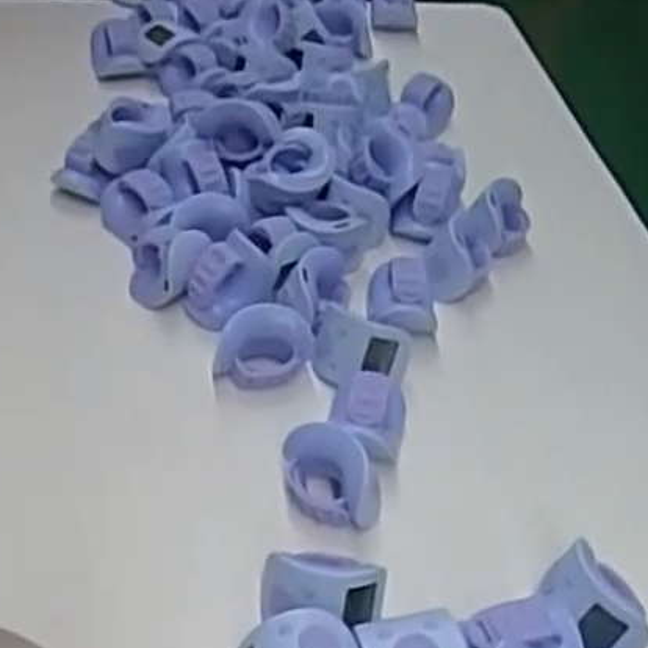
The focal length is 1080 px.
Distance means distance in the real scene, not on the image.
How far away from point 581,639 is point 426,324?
0.162m

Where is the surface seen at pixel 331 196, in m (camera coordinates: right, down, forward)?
(0.003, -0.060, 0.514)

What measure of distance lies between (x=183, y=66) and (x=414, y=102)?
0.132m

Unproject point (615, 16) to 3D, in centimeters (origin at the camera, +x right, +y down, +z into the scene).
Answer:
(27.5, -29.1, 104.8)

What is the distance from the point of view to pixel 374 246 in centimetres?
52.7

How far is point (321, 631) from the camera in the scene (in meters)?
0.328

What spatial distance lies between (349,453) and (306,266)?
0.110 metres

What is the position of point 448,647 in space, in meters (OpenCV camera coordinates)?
(0.038, 0.098, 0.328)

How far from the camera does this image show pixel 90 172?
0.530 meters

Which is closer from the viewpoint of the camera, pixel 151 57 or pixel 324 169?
pixel 324 169

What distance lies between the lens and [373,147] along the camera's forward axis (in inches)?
20.57

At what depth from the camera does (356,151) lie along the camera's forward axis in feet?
1.717

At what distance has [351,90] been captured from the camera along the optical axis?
0.588 metres

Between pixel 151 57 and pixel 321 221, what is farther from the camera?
pixel 151 57

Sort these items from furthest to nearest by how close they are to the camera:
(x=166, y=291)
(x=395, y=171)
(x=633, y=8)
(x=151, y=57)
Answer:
1. (x=633, y=8)
2. (x=151, y=57)
3. (x=395, y=171)
4. (x=166, y=291)

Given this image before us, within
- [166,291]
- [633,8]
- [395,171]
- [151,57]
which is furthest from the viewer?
[633,8]

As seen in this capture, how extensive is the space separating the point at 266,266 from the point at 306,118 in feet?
0.411

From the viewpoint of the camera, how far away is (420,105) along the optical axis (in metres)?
0.602

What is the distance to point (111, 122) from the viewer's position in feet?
1.685

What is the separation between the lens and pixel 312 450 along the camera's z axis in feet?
1.303

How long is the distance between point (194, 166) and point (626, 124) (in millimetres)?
775

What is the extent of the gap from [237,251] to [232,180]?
6.4 centimetres

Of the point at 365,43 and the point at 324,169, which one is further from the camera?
the point at 365,43
